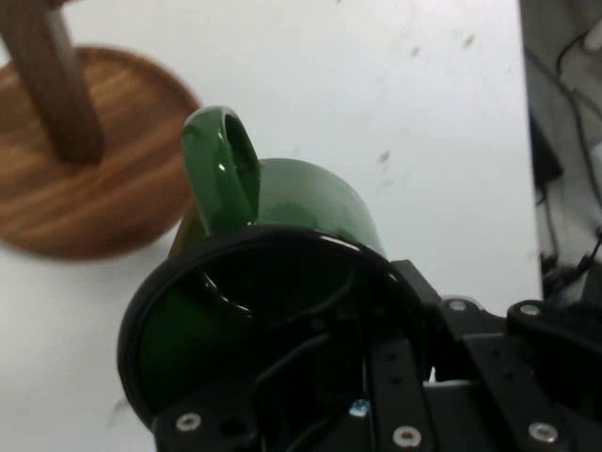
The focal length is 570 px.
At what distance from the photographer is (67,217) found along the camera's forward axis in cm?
32.5

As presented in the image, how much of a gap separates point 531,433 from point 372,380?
0.031m

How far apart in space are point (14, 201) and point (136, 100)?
96 millimetres

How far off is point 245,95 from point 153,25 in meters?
0.083

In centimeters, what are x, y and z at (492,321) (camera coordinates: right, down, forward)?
(4.8, 2.4, 14.4)

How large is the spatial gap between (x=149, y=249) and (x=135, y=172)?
4.8cm

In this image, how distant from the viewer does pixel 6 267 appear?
313 mm

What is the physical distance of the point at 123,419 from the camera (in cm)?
29.1

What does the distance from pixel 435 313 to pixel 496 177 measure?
273mm

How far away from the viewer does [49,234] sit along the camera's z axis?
1.053 ft

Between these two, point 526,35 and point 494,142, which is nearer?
point 494,142

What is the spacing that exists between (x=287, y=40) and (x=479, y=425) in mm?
359

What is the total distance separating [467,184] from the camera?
39.3 cm

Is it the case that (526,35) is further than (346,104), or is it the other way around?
(526,35)

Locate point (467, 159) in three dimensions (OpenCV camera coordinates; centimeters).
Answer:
(11.7, -4.6, 40.1)

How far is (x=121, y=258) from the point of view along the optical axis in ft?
1.065

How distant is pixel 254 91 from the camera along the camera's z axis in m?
0.394

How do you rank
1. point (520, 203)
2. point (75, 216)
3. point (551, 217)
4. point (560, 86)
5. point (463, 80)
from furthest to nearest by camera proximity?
point (560, 86)
point (551, 217)
point (463, 80)
point (520, 203)
point (75, 216)

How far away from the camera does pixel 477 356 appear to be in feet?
0.392

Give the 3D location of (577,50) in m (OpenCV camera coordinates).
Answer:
(0.583, -0.371, 1.215)

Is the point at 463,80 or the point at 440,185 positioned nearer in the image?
the point at 440,185

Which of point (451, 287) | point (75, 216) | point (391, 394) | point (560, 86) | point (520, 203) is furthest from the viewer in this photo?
point (560, 86)

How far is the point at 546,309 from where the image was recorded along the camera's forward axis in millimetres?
148
